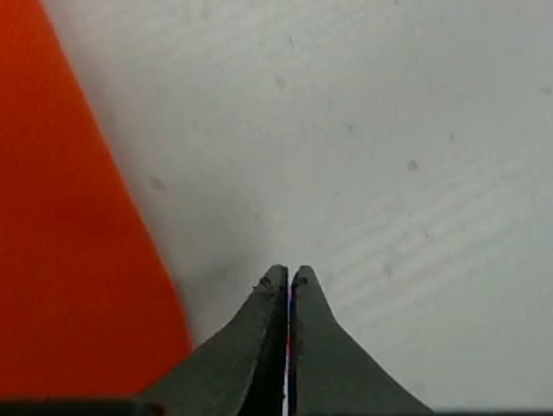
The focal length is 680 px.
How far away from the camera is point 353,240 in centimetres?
16.8

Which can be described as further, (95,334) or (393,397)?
(95,334)

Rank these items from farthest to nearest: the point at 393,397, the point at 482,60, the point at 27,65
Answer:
the point at 482,60 → the point at 27,65 → the point at 393,397

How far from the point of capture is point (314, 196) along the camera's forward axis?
6.49 inches

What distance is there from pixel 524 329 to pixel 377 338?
42 millimetres

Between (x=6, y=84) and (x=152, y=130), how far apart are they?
31 mm

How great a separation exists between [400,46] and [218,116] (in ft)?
0.155

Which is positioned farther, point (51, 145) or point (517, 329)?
point (517, 329)

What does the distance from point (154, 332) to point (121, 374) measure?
1.2 centimetres

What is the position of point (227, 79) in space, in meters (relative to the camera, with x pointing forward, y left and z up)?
(0.157, 0.011, 0.029)

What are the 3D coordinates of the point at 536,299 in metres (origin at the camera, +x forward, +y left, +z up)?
(0.180, -0.071, -0.025)

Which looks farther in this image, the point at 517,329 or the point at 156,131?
the point at 517,329

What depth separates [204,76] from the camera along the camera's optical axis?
0.156 meters

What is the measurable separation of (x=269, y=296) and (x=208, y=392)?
46mm

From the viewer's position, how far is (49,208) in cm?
15.2

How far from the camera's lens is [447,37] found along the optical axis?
0.543ft

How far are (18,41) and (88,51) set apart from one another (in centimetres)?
1.4

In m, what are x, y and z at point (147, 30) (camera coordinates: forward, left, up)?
(0.152, 0.028, 0.039)

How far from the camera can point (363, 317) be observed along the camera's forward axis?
0.172 metres

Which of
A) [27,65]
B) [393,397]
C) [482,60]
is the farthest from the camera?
[482,60]

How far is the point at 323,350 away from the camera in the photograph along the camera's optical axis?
0.100m

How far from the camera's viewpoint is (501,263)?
177 millimetres

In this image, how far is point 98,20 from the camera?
150 millimetres
